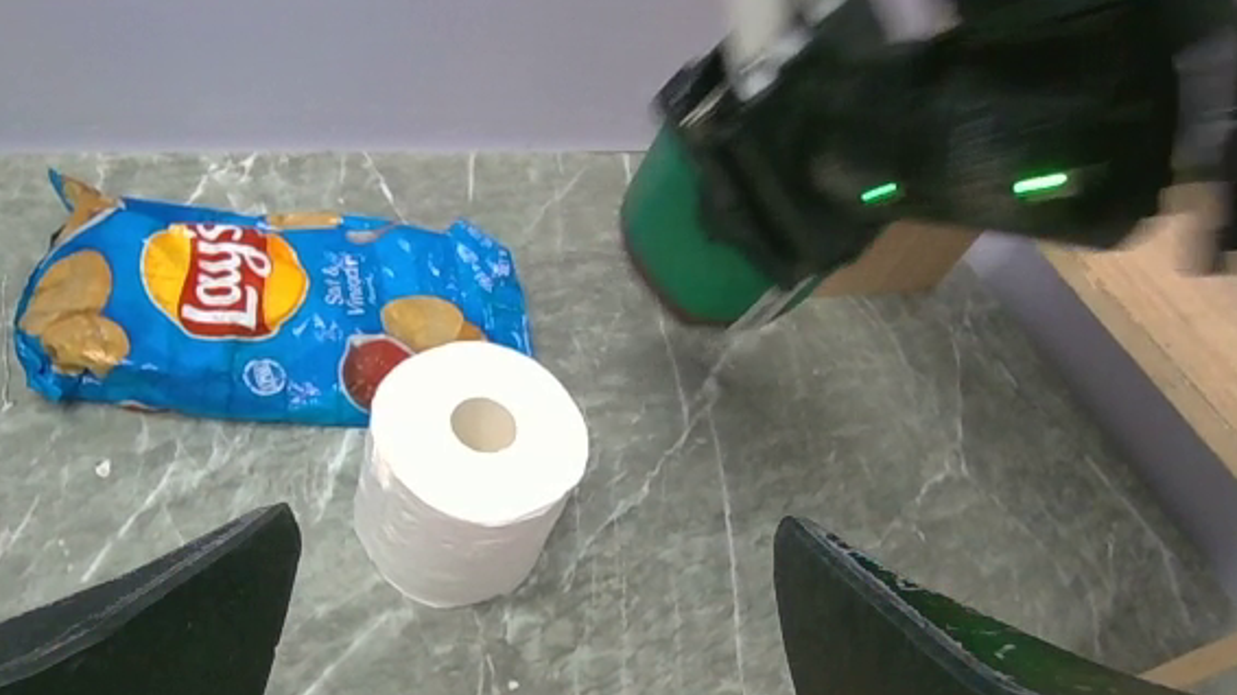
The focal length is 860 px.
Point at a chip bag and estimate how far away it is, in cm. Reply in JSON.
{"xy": [158, 307], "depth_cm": 49.5}
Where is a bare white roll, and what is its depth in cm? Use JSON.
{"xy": [473, 468], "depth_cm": 42.1}
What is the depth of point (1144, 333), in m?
0.456
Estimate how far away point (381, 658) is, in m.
0.457
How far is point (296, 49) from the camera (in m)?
0.612
